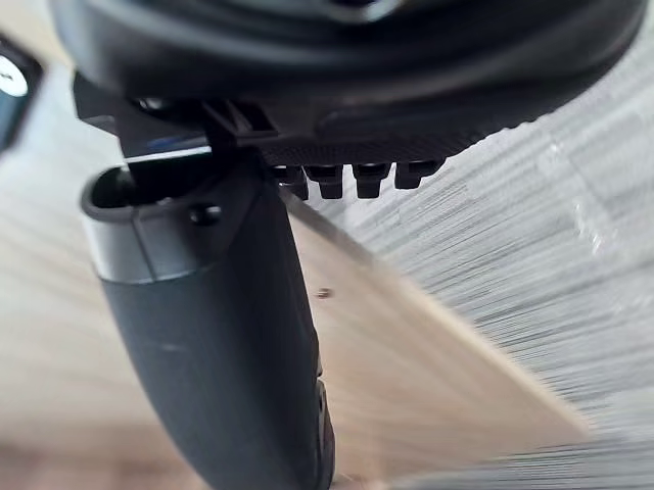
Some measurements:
- pixel (275, 329) depth value (inches): 2.3
- how much farther pixel (88, 136) is than pixel (170, 49) (inches): 1.9
- camera-to-pixel (464, 145) distance (inches): 2.6
- line length pixel (464, 145) to pixel (207, 376) (inches): 2.6
- pixel (186, 25) depth (from camera) (inches): 1.5
